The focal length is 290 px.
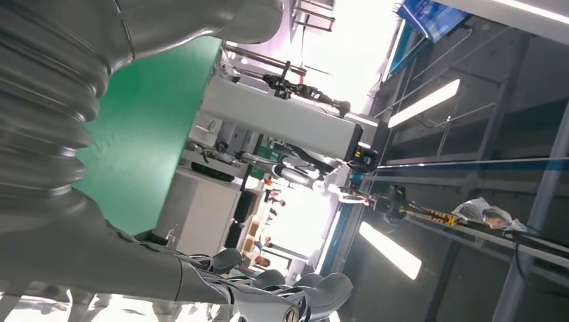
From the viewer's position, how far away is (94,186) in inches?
20.85

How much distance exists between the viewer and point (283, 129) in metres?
1.754

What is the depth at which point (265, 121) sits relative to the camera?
5.809ft

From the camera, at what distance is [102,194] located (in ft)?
1.839

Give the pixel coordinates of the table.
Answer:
(144, 127)

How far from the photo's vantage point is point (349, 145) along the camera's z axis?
1.686 meters
